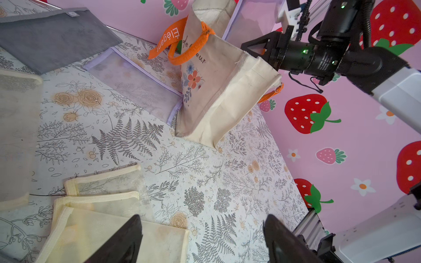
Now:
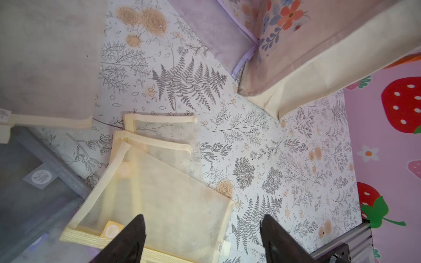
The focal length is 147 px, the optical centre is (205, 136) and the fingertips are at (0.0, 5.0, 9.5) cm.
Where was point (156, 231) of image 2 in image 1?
out of view
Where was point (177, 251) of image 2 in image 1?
out of view
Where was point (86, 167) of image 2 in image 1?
[23, 245]
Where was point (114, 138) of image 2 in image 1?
[55, 206]
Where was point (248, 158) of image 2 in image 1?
[195, 186]
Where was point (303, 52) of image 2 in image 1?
[207, 101]
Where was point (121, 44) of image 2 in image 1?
[58, 122]
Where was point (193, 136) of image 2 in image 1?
[139, 182]
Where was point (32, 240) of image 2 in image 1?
out of view
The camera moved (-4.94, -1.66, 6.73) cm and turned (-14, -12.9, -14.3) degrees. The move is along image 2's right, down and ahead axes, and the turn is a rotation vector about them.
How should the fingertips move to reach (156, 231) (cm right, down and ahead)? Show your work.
Match in image 1: out of view, so can't triangulate
Depth ≈ 22.1 cm
Right of the camera ≈ -7.4 cm
Down from the camera ≈ 13.4 cm
Offset = (right, down, depth) - fingertips = (-7.4, 13.4, 22.1) - (0.0, 5.0, 9.5) = (-7.4, 8.4, 12.6) cm
Would the fingertips close on that exact spot? no
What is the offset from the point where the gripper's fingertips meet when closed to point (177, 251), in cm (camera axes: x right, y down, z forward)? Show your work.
Match in image 1: out of view, so can't triangulate
Depth ≈ 23.1 cm
Right of the camera ≈ -4.4 cm
Down from the camera ≈ 16.9 cm
Offset = (right, down, depth) - fingertips = (-4.4, 16.9, 23.1) - (0.0, 5.0, 9.5) = (-4.4, 11.9, 13.6) cm
Would the fingertips close on that exact spot? no
